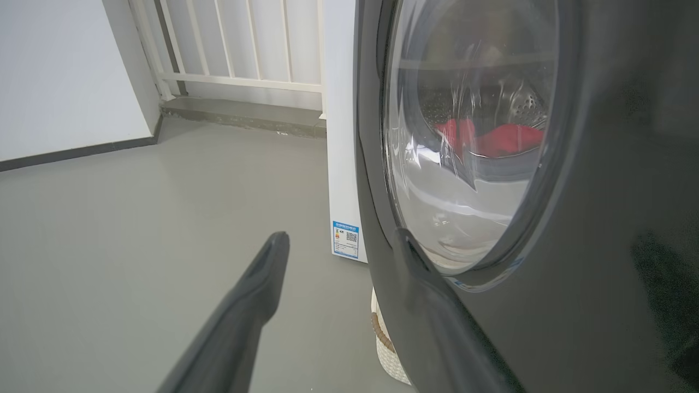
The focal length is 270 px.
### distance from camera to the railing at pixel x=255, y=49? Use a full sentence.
Along the camera's viewing axis, the railing at pixel x=255, y=49 is 1.157 meters out.

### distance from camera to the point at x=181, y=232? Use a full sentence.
Along the camera's viewing axis, the point at x=181, y=232 is 0.755 meters out.

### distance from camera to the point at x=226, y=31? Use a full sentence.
Along the camera's viewing axis, the point at x=226, y=31 is 1.142 meters out.

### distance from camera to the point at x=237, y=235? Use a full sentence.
Along the camera's viewing axis, the point at x=237, y=235 is 0.747 meters out.

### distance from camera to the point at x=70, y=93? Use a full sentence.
Along the camera's viewing axis, the point at x=70, y=93 is 1.024 meters out.

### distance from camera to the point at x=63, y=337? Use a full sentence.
Along the camera's viewing axis, the point at x=63, y=337 is 0.493 meters out.

